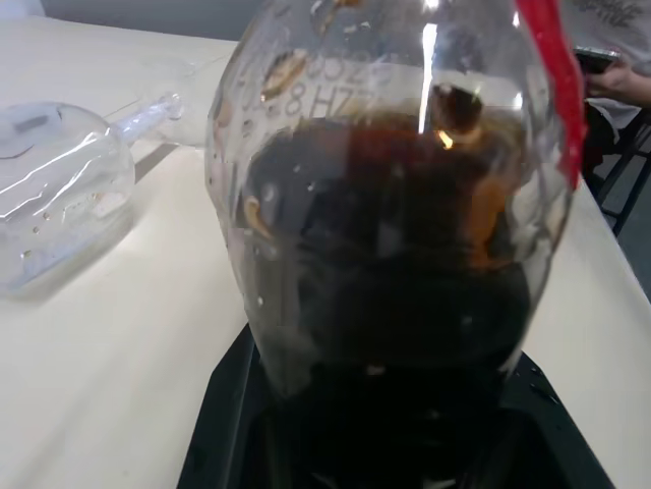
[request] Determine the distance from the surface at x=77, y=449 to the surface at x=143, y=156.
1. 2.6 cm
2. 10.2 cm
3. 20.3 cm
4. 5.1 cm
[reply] 3
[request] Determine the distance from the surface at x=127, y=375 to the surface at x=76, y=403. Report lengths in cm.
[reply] 1.8 cm
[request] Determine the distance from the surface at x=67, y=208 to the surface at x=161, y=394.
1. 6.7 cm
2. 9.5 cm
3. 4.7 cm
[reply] 2
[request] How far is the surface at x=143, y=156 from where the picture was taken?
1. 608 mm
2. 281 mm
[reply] 2
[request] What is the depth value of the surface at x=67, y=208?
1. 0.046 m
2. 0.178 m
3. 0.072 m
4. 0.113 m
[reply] 2
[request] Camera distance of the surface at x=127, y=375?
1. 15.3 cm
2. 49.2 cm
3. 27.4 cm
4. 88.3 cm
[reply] 1
